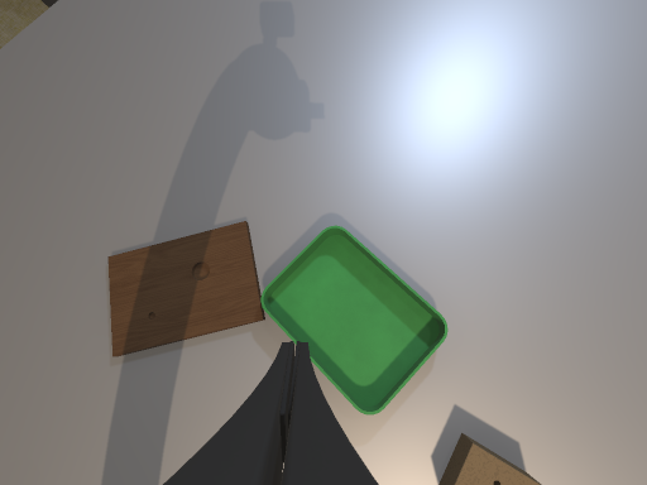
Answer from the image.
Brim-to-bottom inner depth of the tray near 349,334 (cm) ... 2.7 cm
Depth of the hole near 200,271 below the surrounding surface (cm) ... 0.7 cm
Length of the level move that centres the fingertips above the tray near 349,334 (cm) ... 3.5 cm
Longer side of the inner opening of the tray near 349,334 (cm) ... 16.9 cm
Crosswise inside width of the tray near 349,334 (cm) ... 12.3 cm
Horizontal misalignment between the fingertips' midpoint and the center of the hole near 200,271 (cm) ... 19.2 cm
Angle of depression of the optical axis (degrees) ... 73 degrees
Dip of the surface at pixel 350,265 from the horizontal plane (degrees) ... 0 degrees
